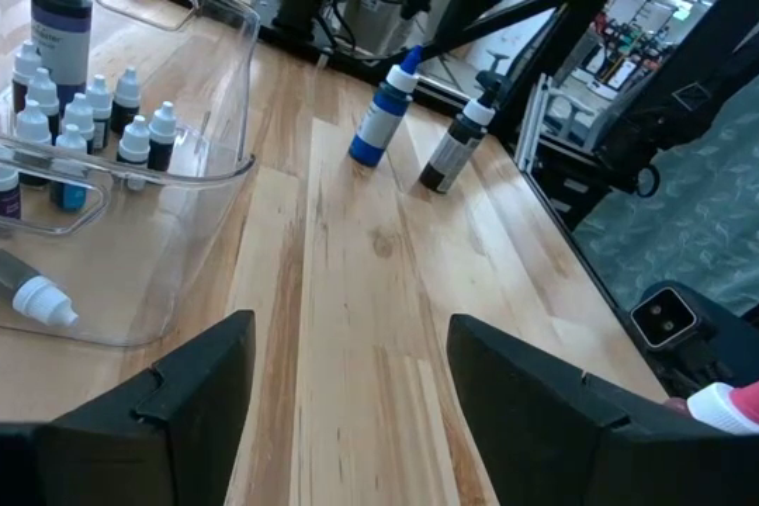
Given a maximum fingertip travel of 6 inches, is the white-capped bottle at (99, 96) within reach of the gripper? True or false?
Answer:
false
Compared with the white cap at (42, 302), is the white-capped bottle closer to the camera or farther from it?
Answer:
farther
To head to the white-capped bottle, should the white cap at (42, 302) move down or up in the image?
Answer:
up
